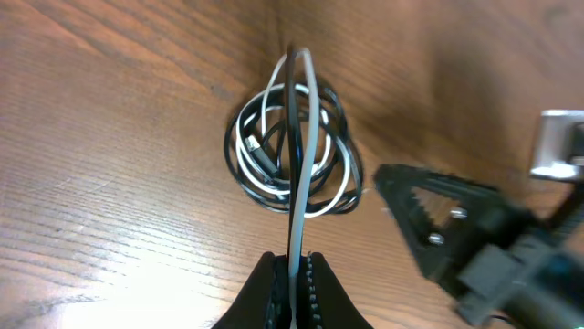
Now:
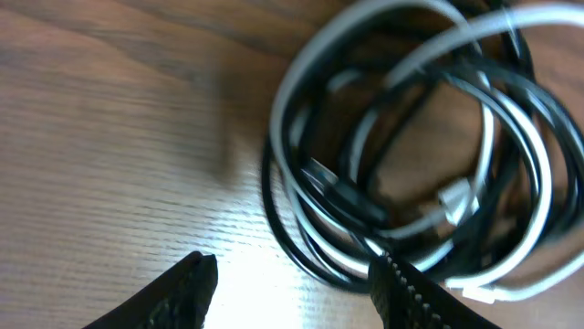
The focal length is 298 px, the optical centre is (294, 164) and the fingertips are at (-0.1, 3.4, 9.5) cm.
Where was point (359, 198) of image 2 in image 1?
[270, 161]
